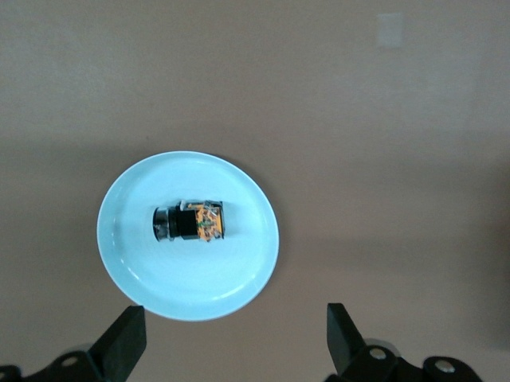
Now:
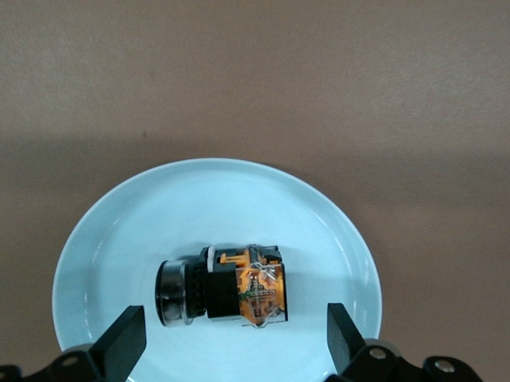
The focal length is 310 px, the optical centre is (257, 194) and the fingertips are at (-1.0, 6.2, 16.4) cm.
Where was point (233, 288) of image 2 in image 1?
[193, 219]
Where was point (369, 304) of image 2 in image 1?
[270, 232]
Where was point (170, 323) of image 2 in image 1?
[161, 240]
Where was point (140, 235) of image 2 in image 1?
[145, 194]
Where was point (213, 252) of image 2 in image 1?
[184, 202]
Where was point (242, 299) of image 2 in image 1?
[199, 226]
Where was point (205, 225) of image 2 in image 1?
[181, 189]
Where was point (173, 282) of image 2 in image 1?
[162, 217]
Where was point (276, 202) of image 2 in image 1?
[221, 176]
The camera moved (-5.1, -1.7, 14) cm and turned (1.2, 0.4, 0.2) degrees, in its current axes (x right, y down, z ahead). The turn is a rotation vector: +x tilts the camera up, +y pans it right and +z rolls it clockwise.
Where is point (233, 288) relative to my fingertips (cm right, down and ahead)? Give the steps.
In image 1: (193, 219)
Lens distortion: small
With the camera's turn undone = (193, 219) rotated by (-1.2, -0.4, -0.2) degrees = (191, 226)
Disparity in y = 226 − 288 = -62 px
Pixels from centre = 226 − 194 = 32 px
Depth = (focal length × move down − pixels from centre × move ahead) / disparity = (310 × (-1.7) − 32 × 14) / (-62) = (-527 − 448) / (-62) = -975 / (-62) = 15.7 cm
Right of the camera = (x − centre x) × depth / focal length = (233 − 257) × 15.7 / 310 = -1.2 cm
Down from the camera = (y − centre y) × depth / focal length = (288 − 194) × 15.7 / 310 = 4.8 cm
From the fingertips = (right, down, depth) − fingertips = (-1.2, 4.8, 15.7) − (-1.0, 6.2, 16.4) = (-0.2, -1.4, -0.7) cm
If I closed now, would that point be between the fingertips? maybe
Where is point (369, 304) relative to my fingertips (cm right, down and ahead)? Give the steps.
In image 1: (270, 232)
Lens distortion: small
With the camera's turn undone = (270, 232) rotated by (-1.2, -0.4, -0.2) degrees = (268, 239)
Disparity in x = 268 − 369 = -101 px
Pixels from centre = 268 − 257 = 11 px
Depth = (focal length × move right − pixels from centre × move ahead) / disparity = (310 × (-5.1) − 11 × 14) / (-101) = (-1581 − 154) / (-101) = -1735 / (-101) = 17.2 cm
Right of the camera = (x − centre x) × depth / focal length = (369 − 257) × 17.2 / 310 = 6.2 cm
Down from the camera = (y − centre y) × depth / focal length = (304 − 194) × 17.2 / 310 = 6.1 cm
From the fingertips = (right, down, depth) − fingertips = (6.2, 6.1, 17.2) − (-1.0, 6.2, 16.4) = (7.2, -0.1, 0.8) cm
If I closed now, would that point be between the fingertips? no
